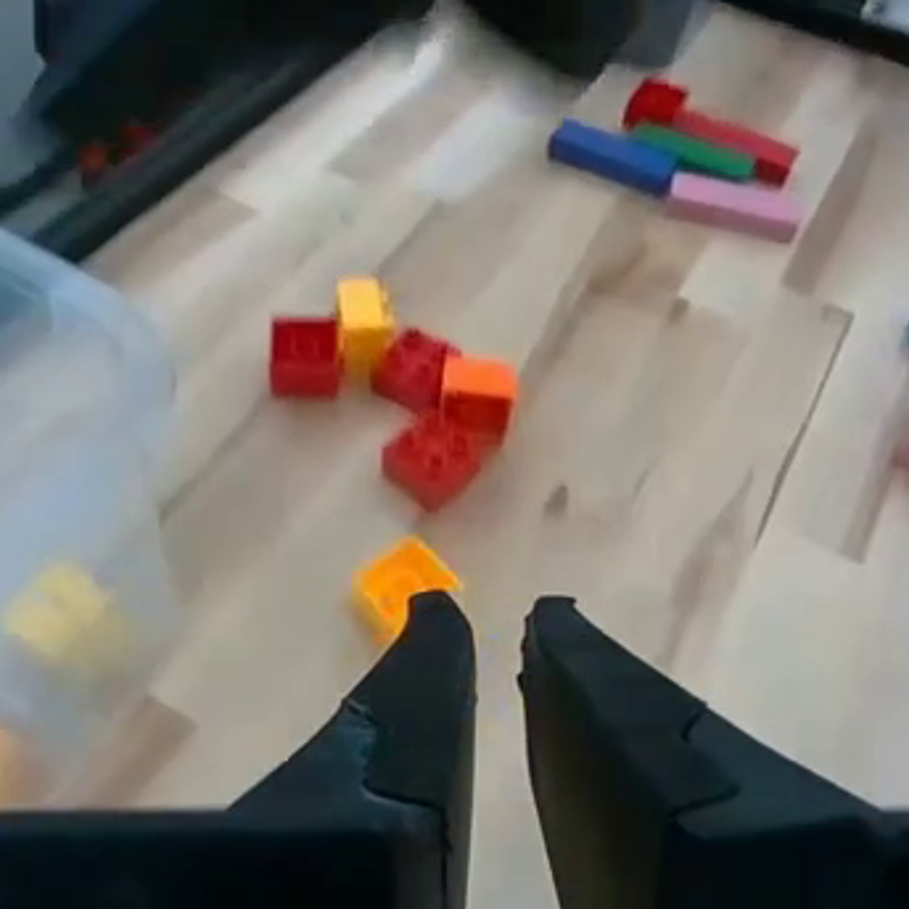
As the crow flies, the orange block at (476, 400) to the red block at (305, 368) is 8.0 centimetres.
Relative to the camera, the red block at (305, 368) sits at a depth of 38.9 centimetres.
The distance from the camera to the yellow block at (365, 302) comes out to 40.0 centimetres.
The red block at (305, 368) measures 3.2 centimetres across.
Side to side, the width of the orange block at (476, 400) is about 3.2 centimetres.
